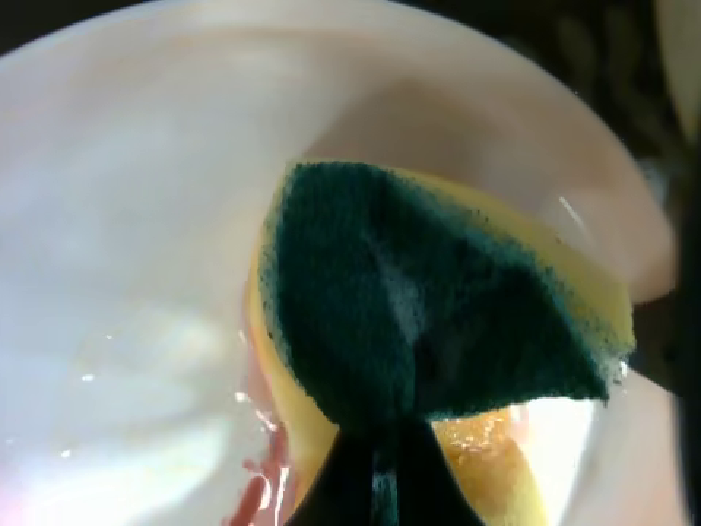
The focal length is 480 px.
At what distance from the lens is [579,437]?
0.410 ft

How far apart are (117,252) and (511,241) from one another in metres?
0.080

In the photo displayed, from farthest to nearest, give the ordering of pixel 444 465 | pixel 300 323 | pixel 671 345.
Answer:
pixel 671 345, pixel 300 323, pixel 444 465

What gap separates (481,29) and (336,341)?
0.079 m

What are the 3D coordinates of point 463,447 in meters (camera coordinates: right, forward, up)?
(0.025, 0.104, -0.041)

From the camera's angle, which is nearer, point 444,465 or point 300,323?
point 444,465

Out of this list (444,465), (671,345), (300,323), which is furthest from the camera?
(671,345)

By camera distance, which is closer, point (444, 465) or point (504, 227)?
point (444, 465)

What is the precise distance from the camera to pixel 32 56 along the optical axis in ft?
0.301

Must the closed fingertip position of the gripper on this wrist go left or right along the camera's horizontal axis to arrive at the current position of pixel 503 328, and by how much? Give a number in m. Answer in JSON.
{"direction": "right", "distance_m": 0.023}

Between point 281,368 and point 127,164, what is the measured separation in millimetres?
51

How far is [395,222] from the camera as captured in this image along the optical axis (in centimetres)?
9.0

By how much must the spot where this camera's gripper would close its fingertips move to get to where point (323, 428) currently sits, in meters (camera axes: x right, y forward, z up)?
(-0.012, -0.004, 0.002)

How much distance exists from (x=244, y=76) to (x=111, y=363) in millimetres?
66

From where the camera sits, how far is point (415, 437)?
77mm

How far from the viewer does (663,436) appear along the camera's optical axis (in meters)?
0.130

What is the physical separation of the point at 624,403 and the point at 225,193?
0.118 m

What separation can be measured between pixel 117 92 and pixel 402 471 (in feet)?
0.285

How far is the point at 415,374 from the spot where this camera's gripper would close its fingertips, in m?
0.015

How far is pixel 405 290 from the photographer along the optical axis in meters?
0.090

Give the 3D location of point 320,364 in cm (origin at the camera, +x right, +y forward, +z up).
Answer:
(-0.5, 8.9, -1.9)

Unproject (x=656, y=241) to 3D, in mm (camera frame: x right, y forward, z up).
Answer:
(84, 124, 6)

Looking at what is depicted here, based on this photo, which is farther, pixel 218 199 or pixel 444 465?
pixel 218 199

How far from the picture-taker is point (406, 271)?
0.090 metres

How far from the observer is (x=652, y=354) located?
127 millimetres

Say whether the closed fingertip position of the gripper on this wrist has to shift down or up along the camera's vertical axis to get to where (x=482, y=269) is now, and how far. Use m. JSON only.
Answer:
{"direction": "up", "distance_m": 0.033}

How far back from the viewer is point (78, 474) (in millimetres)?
105
